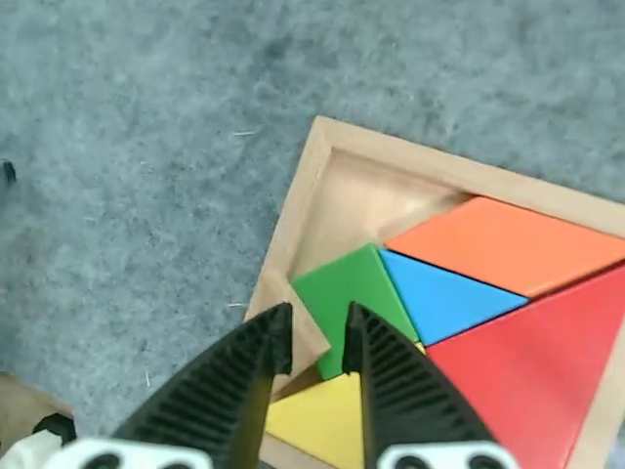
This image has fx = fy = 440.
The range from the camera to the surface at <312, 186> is 6.1 in.
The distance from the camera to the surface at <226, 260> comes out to 6.8 in.
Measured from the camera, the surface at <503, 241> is 5.4 in away.
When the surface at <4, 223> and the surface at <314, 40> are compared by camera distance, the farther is the surface at <4, 223>.
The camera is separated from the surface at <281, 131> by 6.6 in.
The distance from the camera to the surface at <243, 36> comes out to 6.9 in.
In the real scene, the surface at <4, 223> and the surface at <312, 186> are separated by 5.9 in, point to point.
